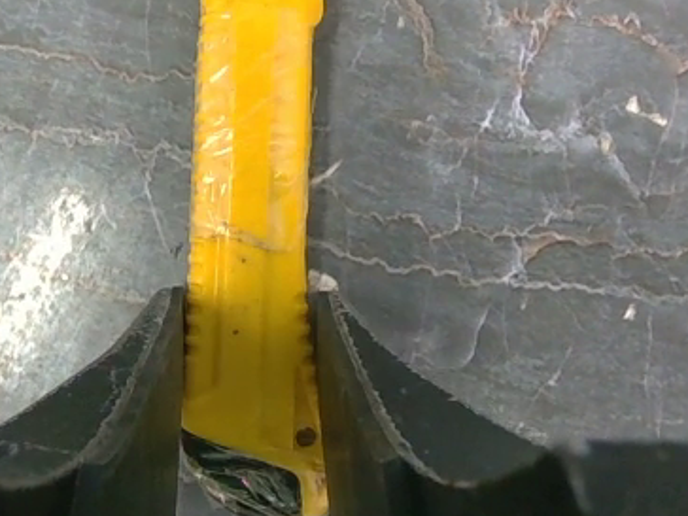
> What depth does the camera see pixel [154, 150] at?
About 0.153 metres from the camera.
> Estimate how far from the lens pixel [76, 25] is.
Around 0.151 metres.
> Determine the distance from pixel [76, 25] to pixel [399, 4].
Looks like 0.070 metres.
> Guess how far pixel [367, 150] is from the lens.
The depth is 0.156 metres.
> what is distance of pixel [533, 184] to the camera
Estimated at 0.158 metres.
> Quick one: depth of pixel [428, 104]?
Close to 0.157 metres.
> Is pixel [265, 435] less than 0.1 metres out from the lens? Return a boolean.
False
